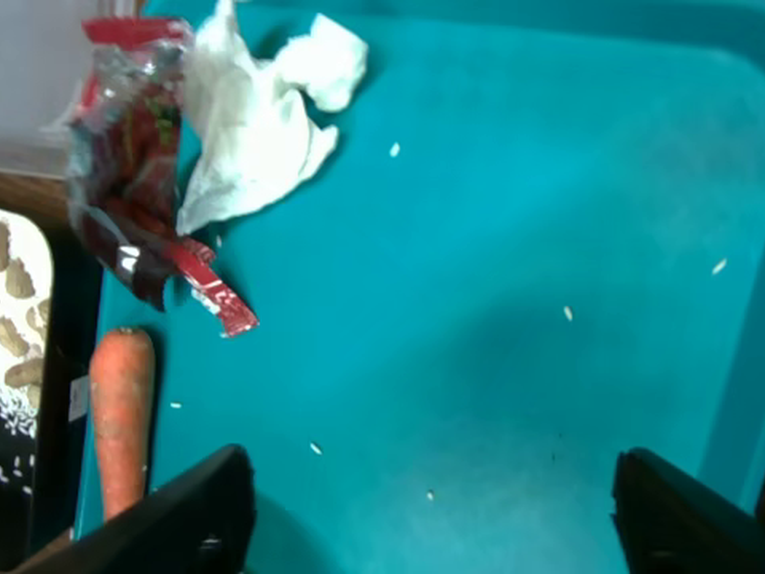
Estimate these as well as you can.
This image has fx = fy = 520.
Would a rightward swipe starting at the red wrapper, as seen by the camera, head toward the white tissue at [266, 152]?
Yes.
Looking from the bottom of the picture upward, is the red wrapper seen later than the orange carrot?
Yes.
Suppose the image is rotated so its right edge becomes the top edge. Would the red wrapper be above or below the white tissue?
Below.
To bring the orange carrot to the middle of the view, should the viewport pan left or right?
Left.
Should someone who says the orange carrot appears right of the gripper in the wrist camera view be corrected?
Yes.
